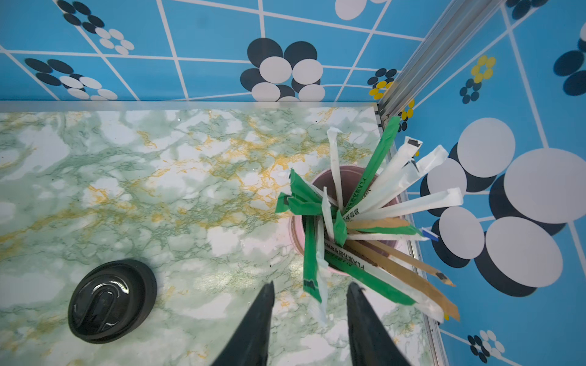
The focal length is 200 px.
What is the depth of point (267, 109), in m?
0.398
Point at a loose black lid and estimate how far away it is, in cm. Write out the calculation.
Pixel: (111, 300)
Edges: (93, 269), (129, 332)
Size in pixels = √((129 - 93)² + (332 - 269)²) = 73 px
Physical size ≈ 9.1 cm
Depth = focal length · physical size / size in pixels = 200 · 9.1 / 73 = 24.9 cm
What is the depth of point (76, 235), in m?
0.324
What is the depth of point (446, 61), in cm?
33.3
